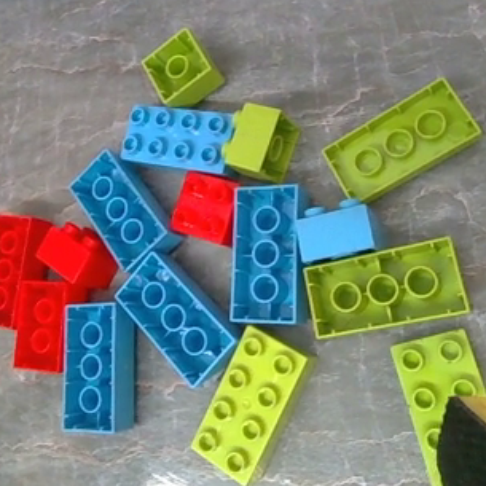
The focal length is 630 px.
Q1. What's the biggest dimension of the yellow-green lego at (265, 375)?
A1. 6.2 centimetres

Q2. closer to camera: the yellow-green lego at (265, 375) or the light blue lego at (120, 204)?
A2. the yellow-green lego

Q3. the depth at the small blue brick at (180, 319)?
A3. 31.2 centimetres

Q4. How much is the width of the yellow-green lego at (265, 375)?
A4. 3.3 centimetres

